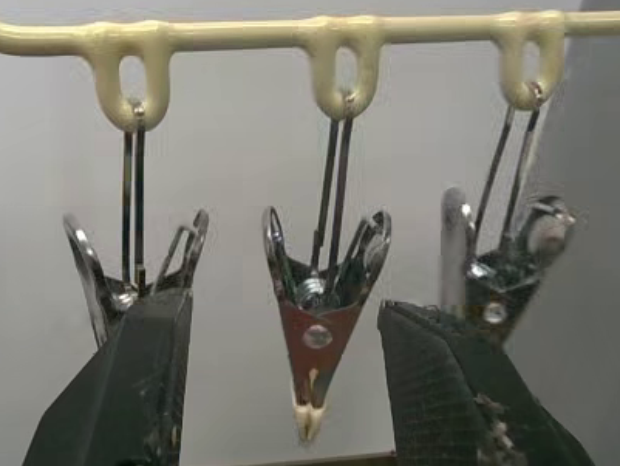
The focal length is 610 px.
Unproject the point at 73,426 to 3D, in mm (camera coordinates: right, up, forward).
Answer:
(-26, -21, 64)

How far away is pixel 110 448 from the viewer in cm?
6.1

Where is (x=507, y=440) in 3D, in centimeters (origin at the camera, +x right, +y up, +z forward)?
(2.2, -2.3, 6.7)

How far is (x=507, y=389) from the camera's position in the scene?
74 mm

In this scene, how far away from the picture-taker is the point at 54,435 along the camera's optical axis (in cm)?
6.3

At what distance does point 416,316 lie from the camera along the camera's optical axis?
95 millimetres

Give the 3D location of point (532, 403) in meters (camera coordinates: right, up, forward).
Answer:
(0.026, -0.020, 0.072)

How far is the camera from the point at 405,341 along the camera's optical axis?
0.097 meters

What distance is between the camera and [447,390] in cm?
7.8

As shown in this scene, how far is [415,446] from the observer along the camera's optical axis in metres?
0.085

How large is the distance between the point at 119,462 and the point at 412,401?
46 mm

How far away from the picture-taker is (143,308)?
0.084 metres

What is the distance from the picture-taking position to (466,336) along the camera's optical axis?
8.4 cm
